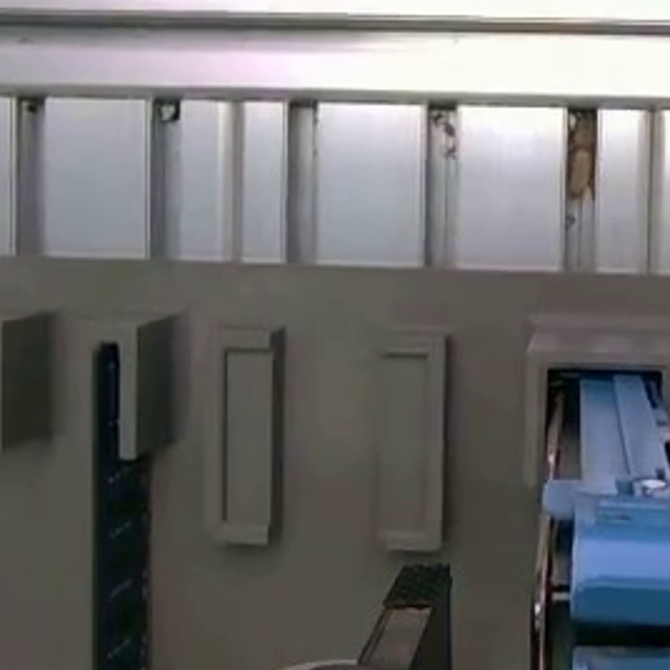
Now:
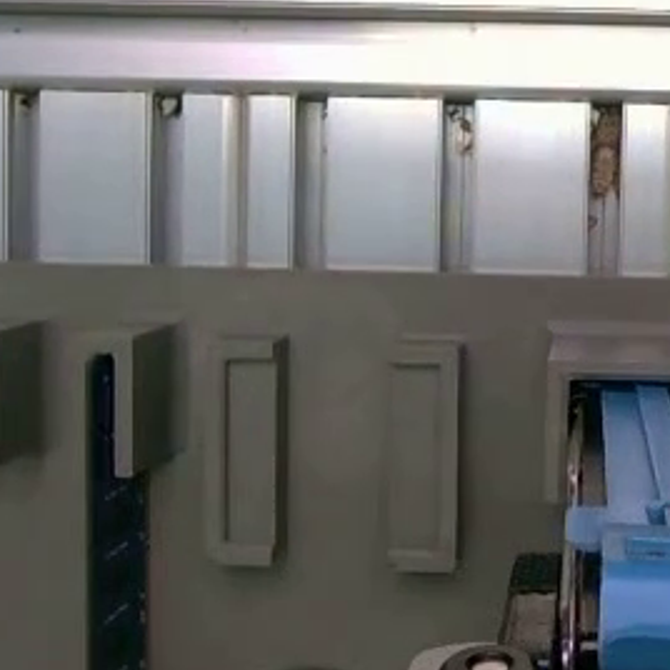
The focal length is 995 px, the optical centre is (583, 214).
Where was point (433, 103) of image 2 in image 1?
[418, 109]
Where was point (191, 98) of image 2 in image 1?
[188, 104]
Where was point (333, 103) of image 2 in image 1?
[323, 109]
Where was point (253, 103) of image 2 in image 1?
[248, 109]
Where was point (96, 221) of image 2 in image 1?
[99, 218]
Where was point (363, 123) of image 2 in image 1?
[352, 128]
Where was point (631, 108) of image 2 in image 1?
[605, 113]
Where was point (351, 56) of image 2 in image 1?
[340, 64]
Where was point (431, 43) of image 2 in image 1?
[416, 51]
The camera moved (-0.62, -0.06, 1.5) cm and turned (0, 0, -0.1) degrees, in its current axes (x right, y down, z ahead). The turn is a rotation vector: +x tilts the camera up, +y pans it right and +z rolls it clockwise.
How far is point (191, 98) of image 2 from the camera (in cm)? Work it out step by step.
Same point in image 1: (188, 104)
Lens distortion: small
With the camera's turn undone = (188, 104) rotated by (0, 0, 0.1) degrees = (188, 103)
Disparity in y = 103 - 98 = 5 px, too small to triangulate
Estimated depth ≈ 26.9 cm
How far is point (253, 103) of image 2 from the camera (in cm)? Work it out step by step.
Same point in image 1: (248, 109)
Lens distortion: small
With the camera's turn undone = (248, 109) rotated by (0, 0, 0.1) degrees = (248, 108)
Disparity in x = 248 - 253 = -5 px, too small to triangulate
Estimated depth ≈ 26.8 cm
